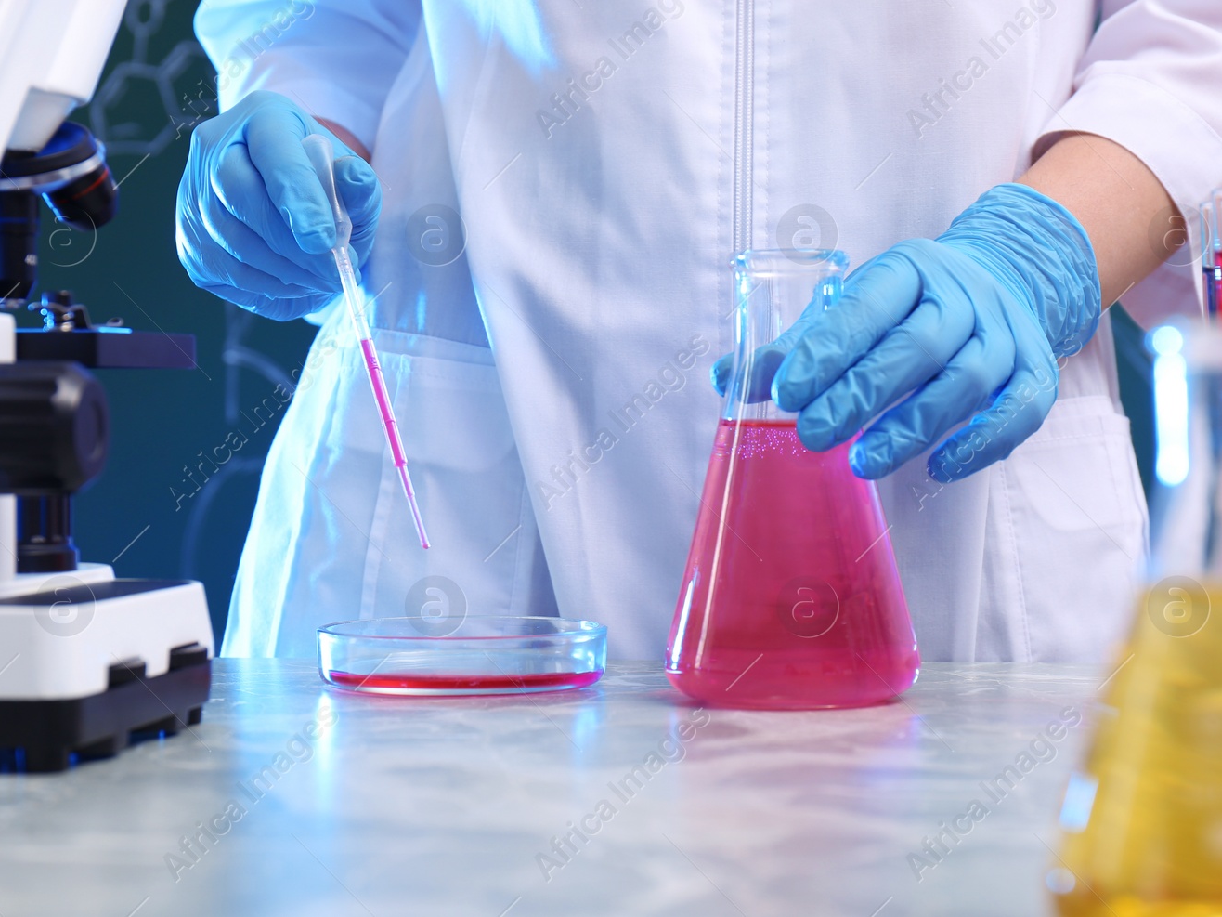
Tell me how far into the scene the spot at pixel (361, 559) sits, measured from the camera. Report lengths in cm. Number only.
78.2

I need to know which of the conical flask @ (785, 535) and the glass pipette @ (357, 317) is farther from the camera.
glass pipette

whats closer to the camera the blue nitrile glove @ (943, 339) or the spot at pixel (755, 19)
blue nitrile glove @ (943, 339)

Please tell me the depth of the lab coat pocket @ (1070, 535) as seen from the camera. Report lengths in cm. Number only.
73.8

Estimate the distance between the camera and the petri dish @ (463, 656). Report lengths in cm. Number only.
55.7

